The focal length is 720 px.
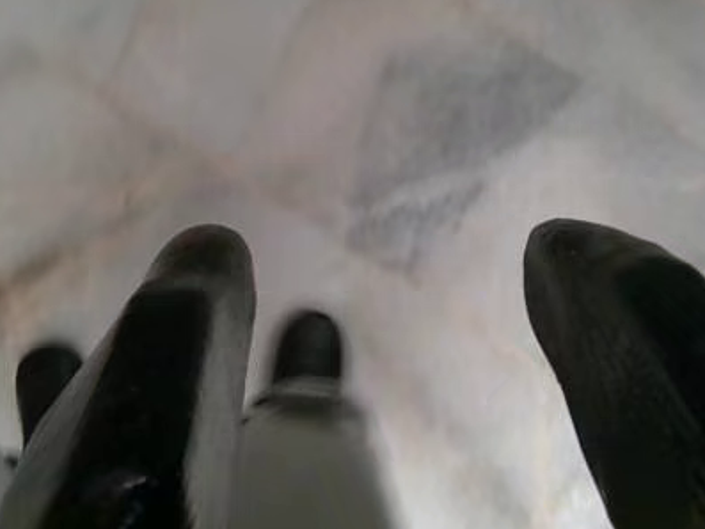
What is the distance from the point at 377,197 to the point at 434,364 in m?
0.162

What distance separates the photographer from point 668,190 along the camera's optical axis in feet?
2.204

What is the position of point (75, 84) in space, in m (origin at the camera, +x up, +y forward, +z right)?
(0.176, 0.675, -0.271)

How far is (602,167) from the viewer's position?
67.1 centimetres

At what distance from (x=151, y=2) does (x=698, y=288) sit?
2.259 ft

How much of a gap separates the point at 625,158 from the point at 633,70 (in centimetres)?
8.5

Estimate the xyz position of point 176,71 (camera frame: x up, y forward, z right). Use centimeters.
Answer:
(18.6, 67.2, -17.0)

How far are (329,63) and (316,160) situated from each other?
95mm

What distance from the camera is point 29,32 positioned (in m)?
0.680

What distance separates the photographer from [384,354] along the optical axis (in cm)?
67.0

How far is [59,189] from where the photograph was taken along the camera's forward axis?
674mm

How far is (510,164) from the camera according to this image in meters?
0.670

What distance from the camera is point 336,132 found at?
2.202 feet

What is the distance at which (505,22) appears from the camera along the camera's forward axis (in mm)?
670

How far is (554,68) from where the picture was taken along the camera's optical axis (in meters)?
0.670

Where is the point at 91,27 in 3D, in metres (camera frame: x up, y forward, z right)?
(0.233, 0.675, -0.257)

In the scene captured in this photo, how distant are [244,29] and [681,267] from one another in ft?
2.123

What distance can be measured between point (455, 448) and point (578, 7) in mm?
426
